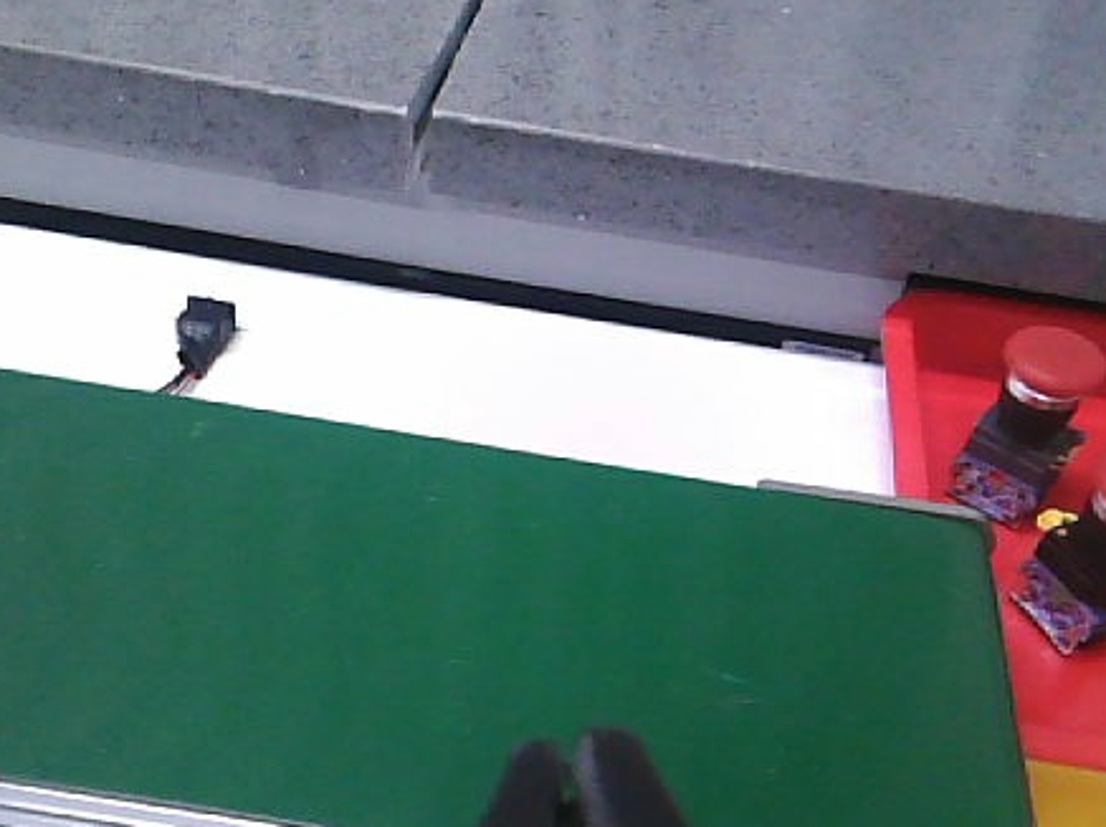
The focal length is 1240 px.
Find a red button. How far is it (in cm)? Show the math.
Location: (1054, 360)
Edge pixels: (1010, 339), (1098, 383)
Span in pixels = sqrt((1098 - 1010)^2 + (383 - 339)^2) = 98 px
True span ≈ 3.5 cm
Depth = focal length * true span / span in pixels = 1240 * 3.5 / 98 = 44.3 cm
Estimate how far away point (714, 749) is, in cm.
34.0
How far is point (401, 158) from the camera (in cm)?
53.6
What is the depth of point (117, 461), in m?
0.395
